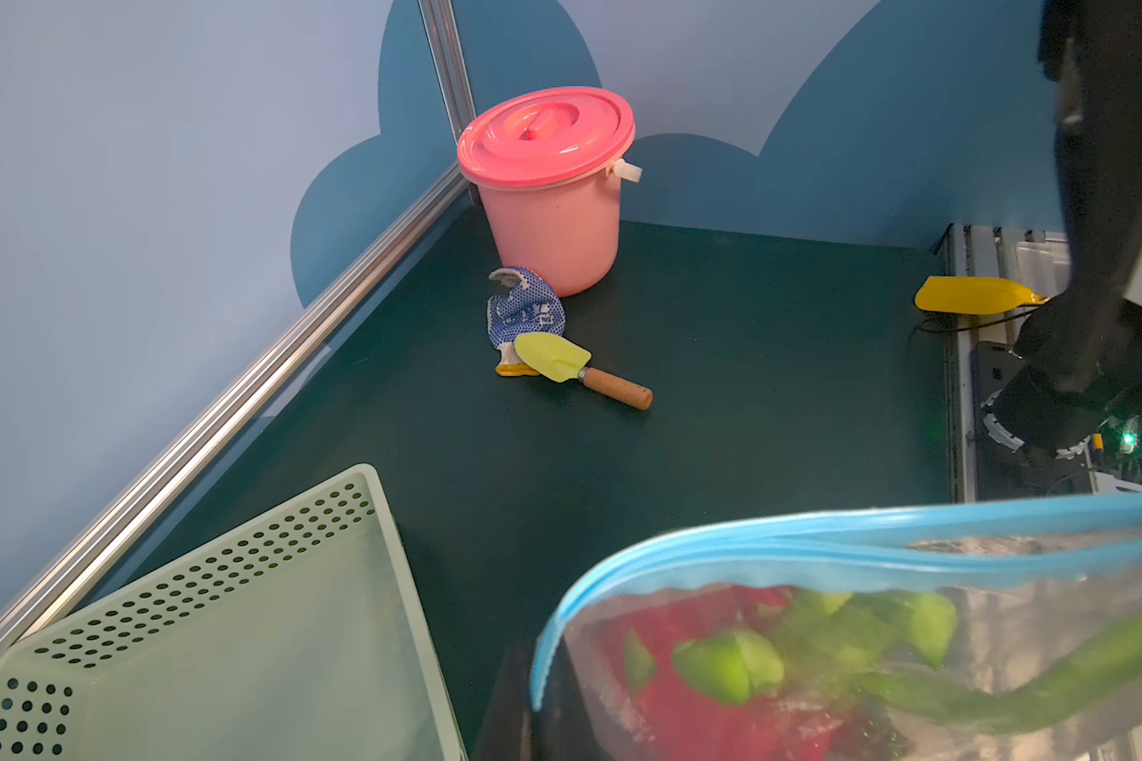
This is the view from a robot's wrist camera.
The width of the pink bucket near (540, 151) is 0.171 metres.
